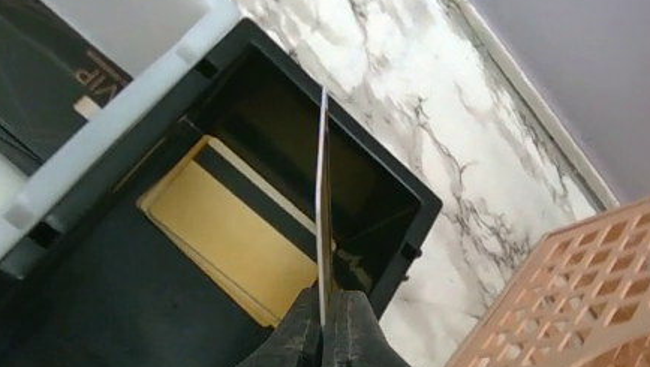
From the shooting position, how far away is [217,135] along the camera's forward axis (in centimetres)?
32.8

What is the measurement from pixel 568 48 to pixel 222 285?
12.40 inches

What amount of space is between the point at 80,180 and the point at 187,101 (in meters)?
0.051

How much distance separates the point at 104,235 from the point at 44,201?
85mm

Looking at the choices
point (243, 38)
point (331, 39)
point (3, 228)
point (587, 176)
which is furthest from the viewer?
point (587, 176)

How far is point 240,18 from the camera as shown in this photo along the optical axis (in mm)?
272

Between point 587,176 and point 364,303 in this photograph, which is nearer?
point 364,303

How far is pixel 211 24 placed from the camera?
0.265 m

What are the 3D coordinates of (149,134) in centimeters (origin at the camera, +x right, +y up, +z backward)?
(-6.2, 1.7, -23.4)

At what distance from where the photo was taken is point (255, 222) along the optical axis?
327mm

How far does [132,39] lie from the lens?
0.298 m

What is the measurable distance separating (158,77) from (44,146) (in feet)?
0.248

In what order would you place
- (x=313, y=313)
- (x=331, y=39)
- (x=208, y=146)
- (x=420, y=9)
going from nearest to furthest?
(x=313, y=313) → (x=208, y=146) → (x=331, y=39) → (x=420, y=9)

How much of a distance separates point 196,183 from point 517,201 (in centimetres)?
22.8

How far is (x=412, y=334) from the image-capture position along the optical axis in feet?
1.178

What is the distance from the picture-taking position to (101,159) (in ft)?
0.733

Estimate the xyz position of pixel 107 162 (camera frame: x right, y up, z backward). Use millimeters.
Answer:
(-73, 7, -224)

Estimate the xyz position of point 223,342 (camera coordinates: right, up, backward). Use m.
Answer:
(-0.047, -0.074, -0.303)

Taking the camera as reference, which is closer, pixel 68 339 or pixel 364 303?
pixel 364 303

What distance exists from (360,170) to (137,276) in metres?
0.111

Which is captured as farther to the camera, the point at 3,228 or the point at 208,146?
the point at 208,146

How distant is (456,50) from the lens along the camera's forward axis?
0.459 meters

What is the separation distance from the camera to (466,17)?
0.478 meters
